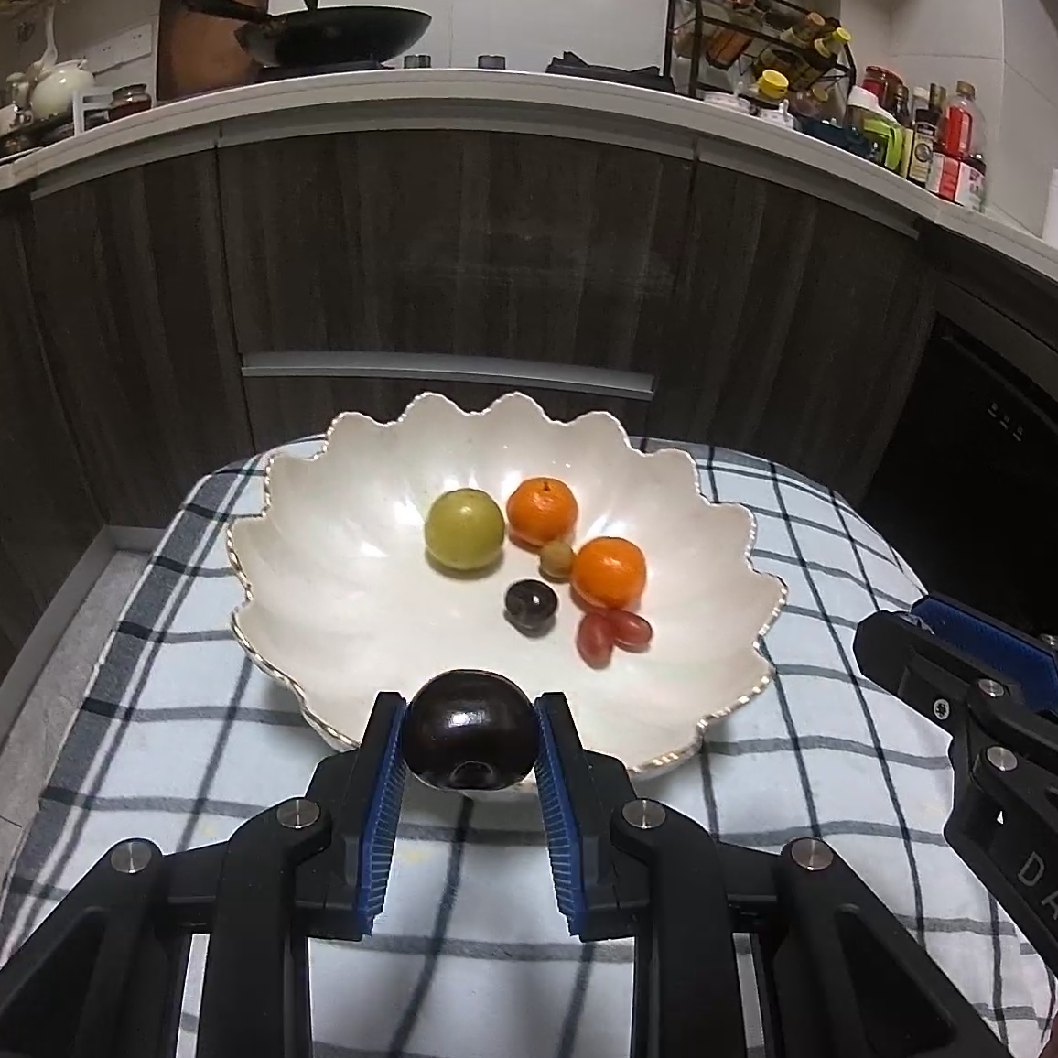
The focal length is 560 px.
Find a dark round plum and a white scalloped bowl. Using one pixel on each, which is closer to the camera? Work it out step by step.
Dark round plum: at (468, 729), depth ≈ 10.7 cm
White scalloped bowl: at (346, 614), depth ≈ 30.8 cm
Depths: 10.7 < 30.8
Closer to the camera: dark round plum
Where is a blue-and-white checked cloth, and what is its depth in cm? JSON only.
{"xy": [468, 1015], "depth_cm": 16.8}
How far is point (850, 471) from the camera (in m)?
0.762
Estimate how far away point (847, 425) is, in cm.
71.6
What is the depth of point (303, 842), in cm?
7.0
